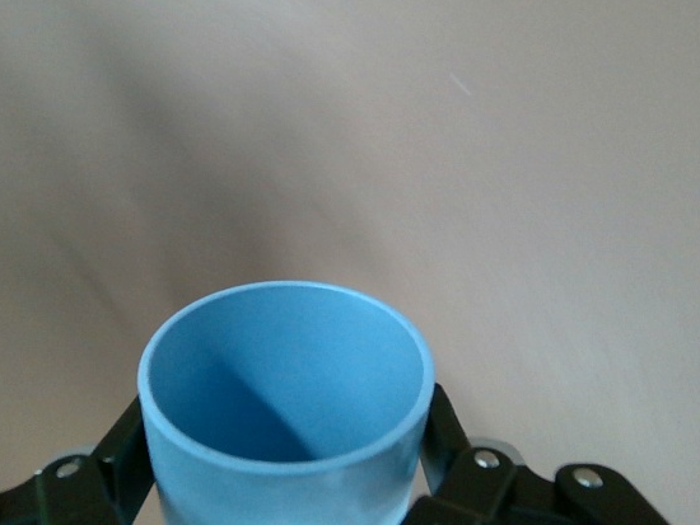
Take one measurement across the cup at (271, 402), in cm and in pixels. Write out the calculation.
Actual span ≈ 6.9 cm
Endpoints: (140, 402), (429, 402)
Span in pixels = 429 - 140 = 289 px
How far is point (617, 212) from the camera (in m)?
0.27
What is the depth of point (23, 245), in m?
0.33
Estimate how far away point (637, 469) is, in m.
0.28
